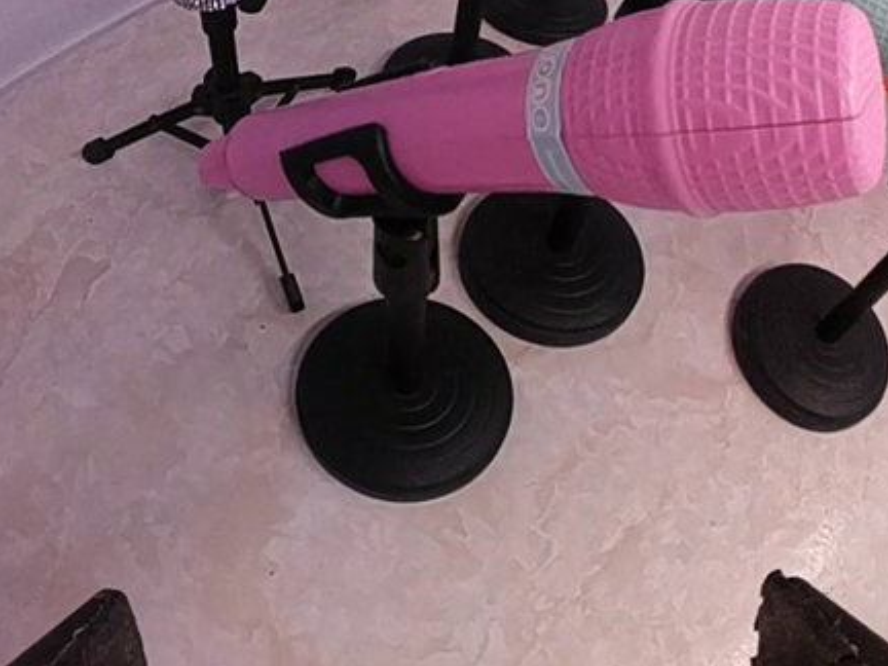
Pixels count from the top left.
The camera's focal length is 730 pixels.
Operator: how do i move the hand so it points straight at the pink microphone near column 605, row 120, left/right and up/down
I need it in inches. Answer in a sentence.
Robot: Adjust 1.2 inches to the right and 2.1 inches up.
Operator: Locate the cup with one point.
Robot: This photo doesn't show any cup.
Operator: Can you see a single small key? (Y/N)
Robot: N
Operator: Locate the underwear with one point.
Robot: I can't see the underwear here.
